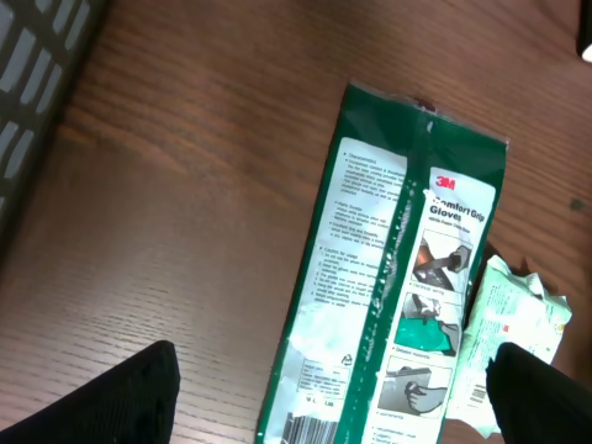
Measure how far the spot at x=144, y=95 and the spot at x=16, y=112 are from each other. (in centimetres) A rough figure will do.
~9 centimetres
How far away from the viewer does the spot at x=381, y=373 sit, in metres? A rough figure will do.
Looks like 0.28 metres.
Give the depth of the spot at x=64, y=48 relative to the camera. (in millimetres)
It's about 211 millimetres away.
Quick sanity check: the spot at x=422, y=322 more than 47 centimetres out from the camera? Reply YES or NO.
NO
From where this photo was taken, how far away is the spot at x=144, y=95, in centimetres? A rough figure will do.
Maybe 27 centimetres.
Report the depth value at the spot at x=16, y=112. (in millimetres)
I'd estimate 190 millimetres.
